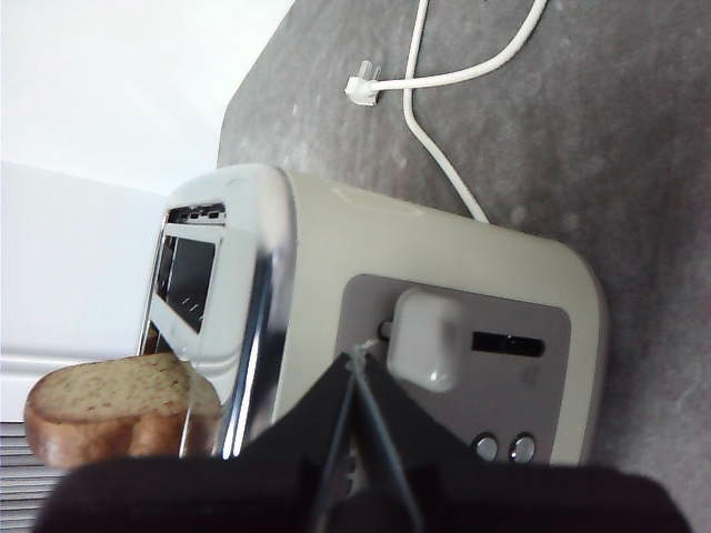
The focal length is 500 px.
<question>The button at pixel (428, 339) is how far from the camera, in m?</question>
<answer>0.161</answer>
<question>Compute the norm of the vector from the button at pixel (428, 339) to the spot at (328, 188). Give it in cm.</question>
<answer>6.5</answer>
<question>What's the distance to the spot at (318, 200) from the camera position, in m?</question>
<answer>0.172</answer>
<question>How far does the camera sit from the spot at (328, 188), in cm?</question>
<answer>18.0</answer>
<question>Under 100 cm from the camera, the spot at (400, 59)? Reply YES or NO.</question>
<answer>YES</answer>
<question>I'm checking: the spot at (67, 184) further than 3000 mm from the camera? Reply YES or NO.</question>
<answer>NO</answer>
